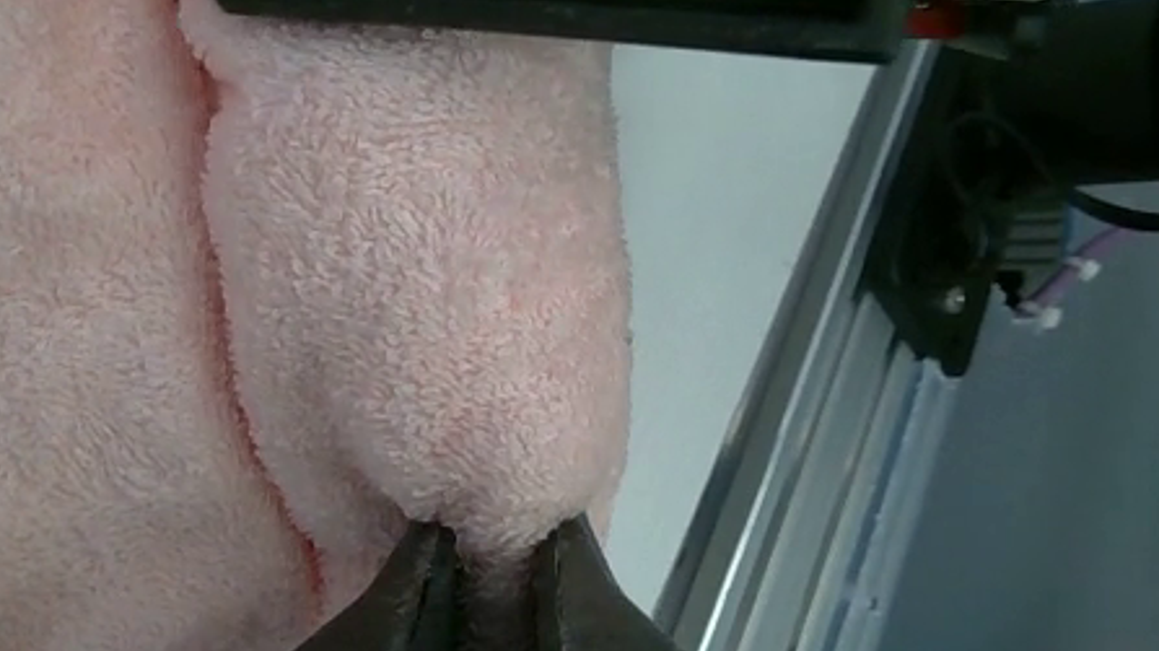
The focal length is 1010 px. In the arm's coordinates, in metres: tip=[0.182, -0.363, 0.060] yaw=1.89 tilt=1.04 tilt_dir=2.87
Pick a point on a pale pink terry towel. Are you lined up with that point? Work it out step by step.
Pale pink terry towel: at (92, 255)
Going straight down, the gripper lands at: (348, 477)
Error right in the image: about -0.046 m
Error up in the image: about 0.038 m
Image right, in the arm's axes = (cos(yaw), sin(yaw)) = (cos(1.89), sin(1.89)) = (-0.314, 0.949)
Image up, in the arm's axes = (-sin(yaw), cos(yaw)) = (-0.949, -0.314)
Move = error right * image right + error up * image up = -0.046 * (-0.314, 0.949) + 0.038 * (-0.949, -0.314) = (-0.022, -0.056) m
Target = tip + move = (0.182, -0.363) + (-0.022, -0.056) = (0.160, -0.419) m
Distance to move = sqrt((-0.022)^2 + (-0.056)^2) = 0.060 m
Lined up (within 0.02 m)? 0.060 >= 0.02, so no
